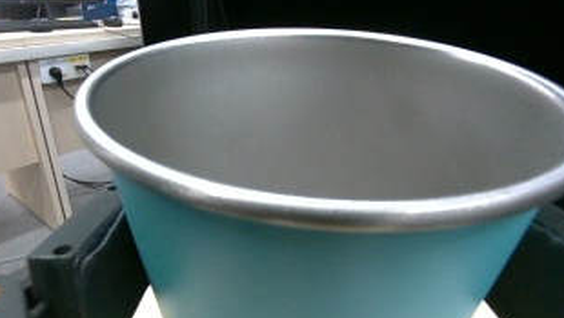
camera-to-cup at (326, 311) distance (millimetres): 52
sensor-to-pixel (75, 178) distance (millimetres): 1917
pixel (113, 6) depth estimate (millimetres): 1712
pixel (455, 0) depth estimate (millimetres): 762
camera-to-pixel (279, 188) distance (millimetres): 134
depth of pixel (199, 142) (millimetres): 109
